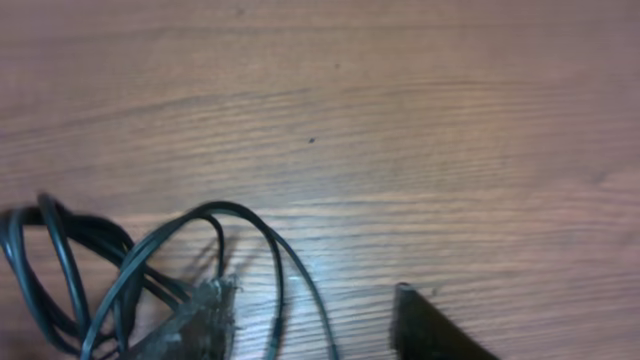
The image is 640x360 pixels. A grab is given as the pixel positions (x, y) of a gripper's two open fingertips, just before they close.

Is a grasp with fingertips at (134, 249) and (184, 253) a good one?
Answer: Yes

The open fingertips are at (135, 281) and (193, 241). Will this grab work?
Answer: Yes

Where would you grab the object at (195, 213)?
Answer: [[126, 239], [196, 250]]

